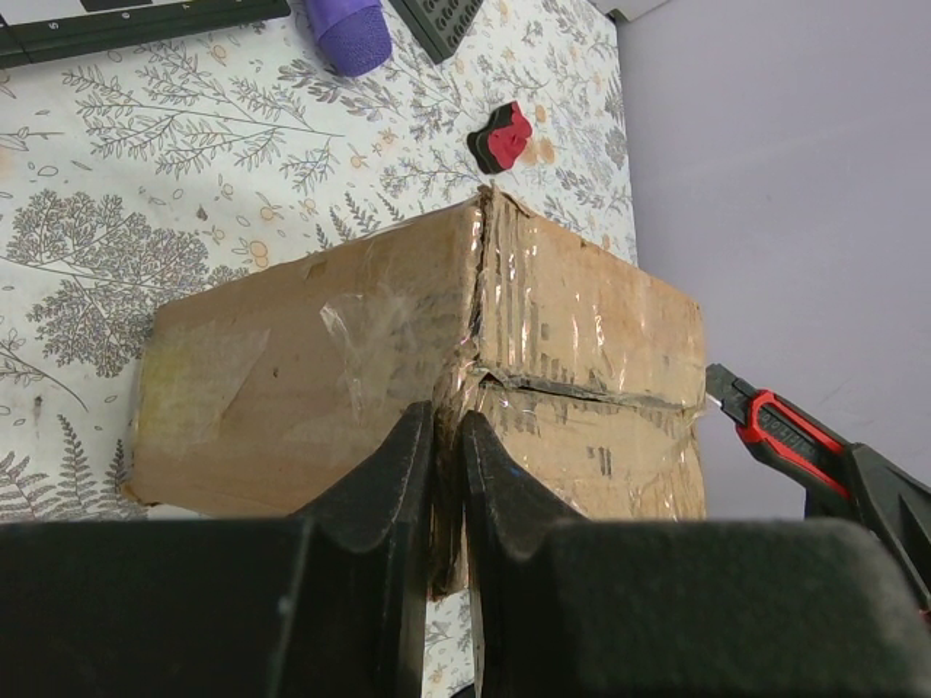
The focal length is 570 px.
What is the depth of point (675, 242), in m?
0.762
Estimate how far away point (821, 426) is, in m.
0.290
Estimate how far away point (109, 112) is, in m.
0.286
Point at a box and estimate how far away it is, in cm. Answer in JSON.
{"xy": [282, 371], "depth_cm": 19.1}
